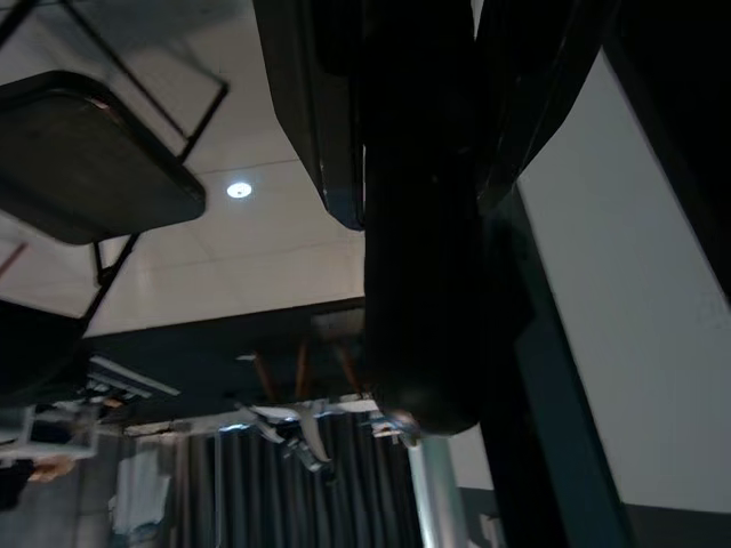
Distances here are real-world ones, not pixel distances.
the spot at pixel (x=85, y=89) to the spot at pixel (x=104, y=143) straight line ... 10 cm
depth difference (the spot at pixel (x=207, y=61) farther than the spot at pixel (x=126, y=107)) ... 29 cm
the spot at pixel (x=85, y=89) distance to camera ... 63 cm
farther from viewpoint the spot at pixel (x=163, y=187) vs the spot at pixel (x=104, y=143) ... the spot at pixel (x=163, y=187)
depth excess of the spot at pixel (x=48, y=178) over the spot at pixel (x=321, y=125) ... 72 cm
